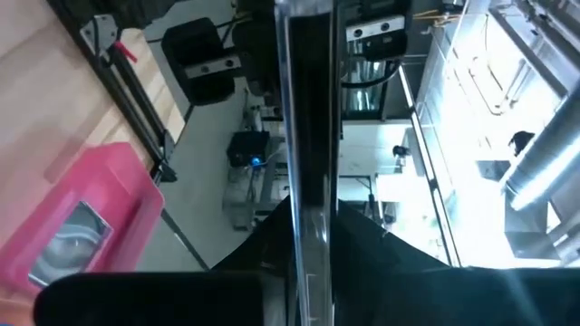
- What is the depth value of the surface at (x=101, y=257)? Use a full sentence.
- Along the camera's viewing axis, the surface at (x=101, y=257) is 54.2 centimeters out.
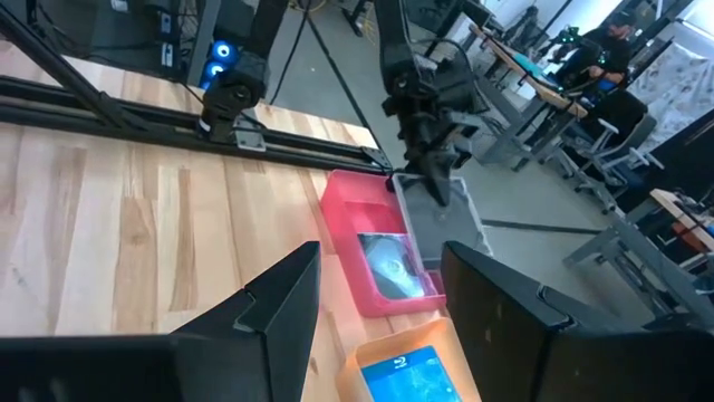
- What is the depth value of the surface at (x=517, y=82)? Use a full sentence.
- Along the camera's viewing axis, the surface at (x=517, y=82) is 342.1 centimeters out.
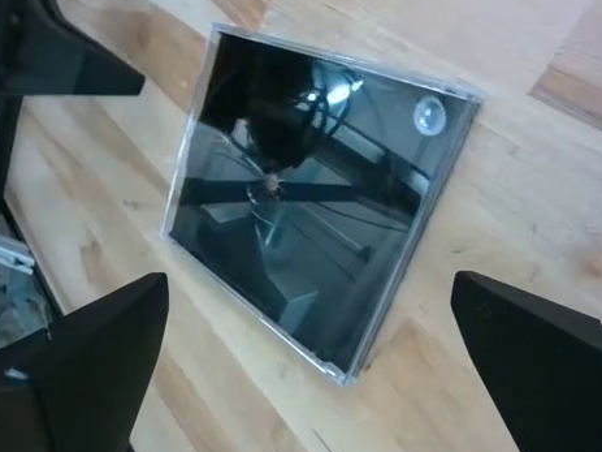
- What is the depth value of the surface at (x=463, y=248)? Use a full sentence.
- Along the camera's viewing axis, the surface at (x=463, y=248) is 15.4 centimeters out.
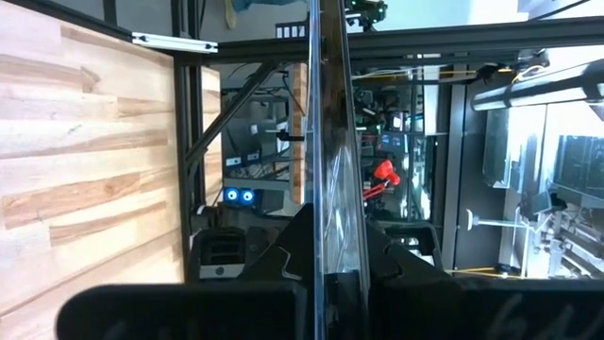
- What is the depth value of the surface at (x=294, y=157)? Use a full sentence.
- Along the camera's viewing axis, the surface at (x=294, y=157) is 165.6 centimeters out.
